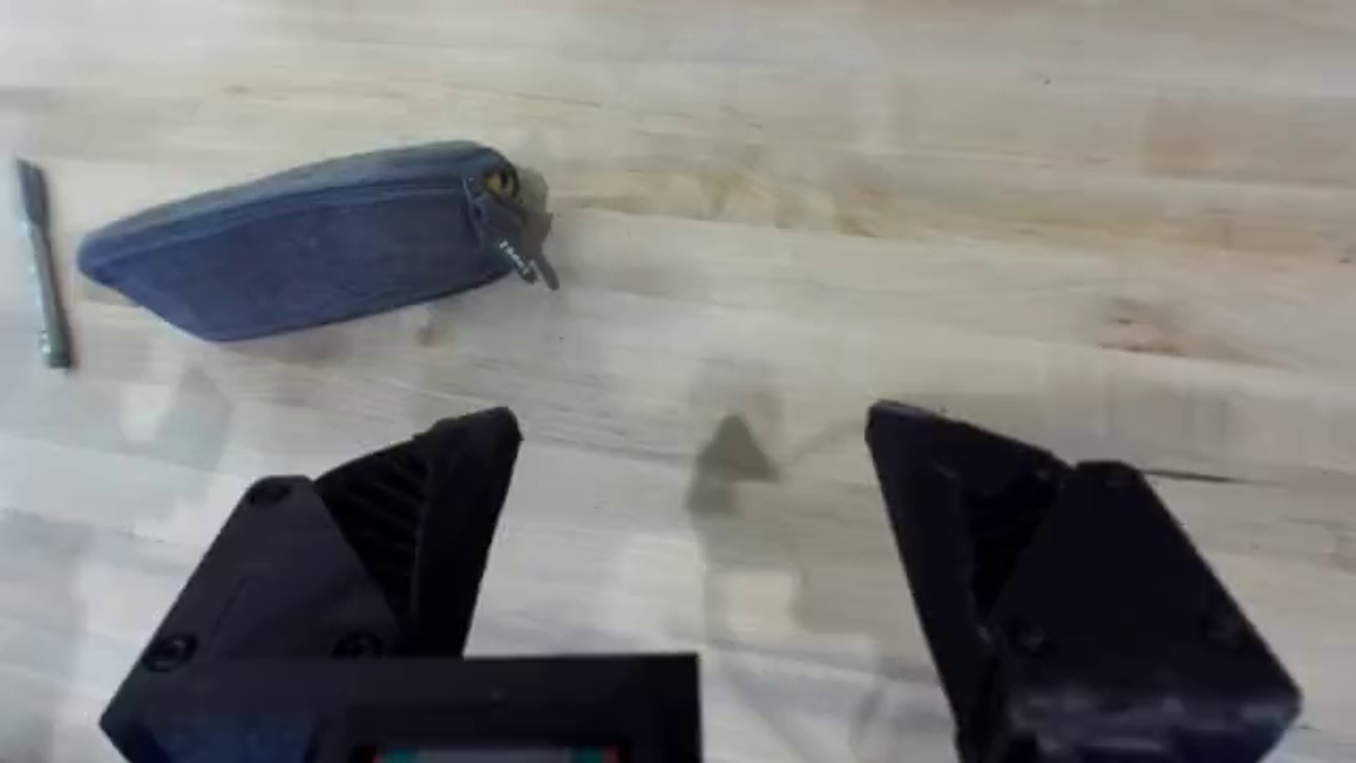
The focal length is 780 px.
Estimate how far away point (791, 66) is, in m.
0.43
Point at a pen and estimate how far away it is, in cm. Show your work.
Location: (41, 259)
Opposite edges: (29, 162), (61, 367)
Span in pixels = sqrt((61 - 29)^2 + (367 - 162)^2) = 207 px
Real span ≈ 14.1 cm
Distance from the camera = focal length * real span / span in pixels = 780 * 14.1 / 207 = 53.1 cm
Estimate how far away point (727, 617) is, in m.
0.41
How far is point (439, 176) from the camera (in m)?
0.38
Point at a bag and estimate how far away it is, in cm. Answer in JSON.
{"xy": [308, 238], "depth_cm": 38.7}
